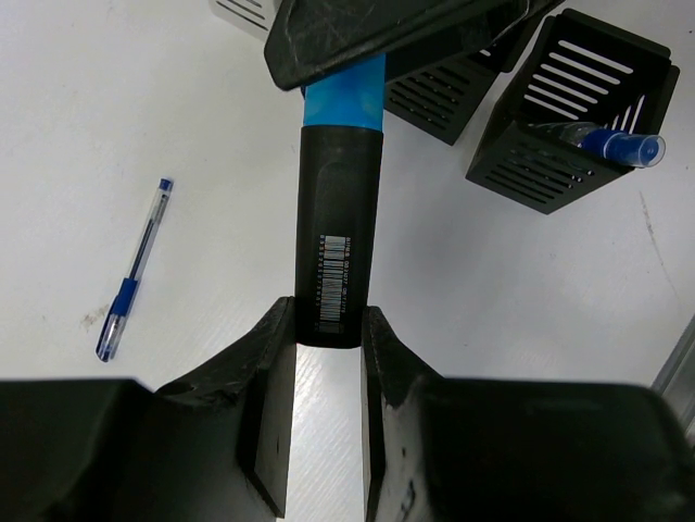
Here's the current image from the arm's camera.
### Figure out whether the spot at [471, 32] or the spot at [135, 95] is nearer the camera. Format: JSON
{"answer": "spot at [471, 32]"}

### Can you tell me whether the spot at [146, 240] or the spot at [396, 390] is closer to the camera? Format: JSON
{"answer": "spot at [396, 390]"}

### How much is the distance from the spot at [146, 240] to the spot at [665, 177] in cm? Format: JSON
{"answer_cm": 43.0}

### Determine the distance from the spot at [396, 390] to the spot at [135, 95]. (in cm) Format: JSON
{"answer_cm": 37.9}

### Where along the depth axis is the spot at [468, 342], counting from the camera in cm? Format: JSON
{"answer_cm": 33.4}

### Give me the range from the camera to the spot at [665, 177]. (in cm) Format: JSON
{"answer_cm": 35.2}

